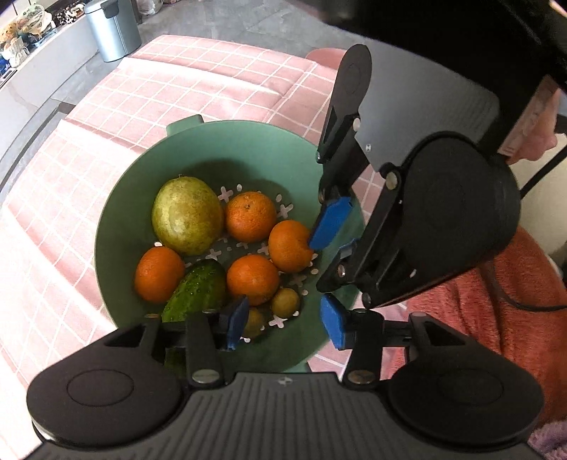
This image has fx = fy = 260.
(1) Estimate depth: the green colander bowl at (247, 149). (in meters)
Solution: Roughly 0.218 m from the viewpoint.
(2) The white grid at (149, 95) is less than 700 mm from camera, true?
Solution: Yes
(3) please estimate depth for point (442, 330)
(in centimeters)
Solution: Somewhere near 7.8 cm.
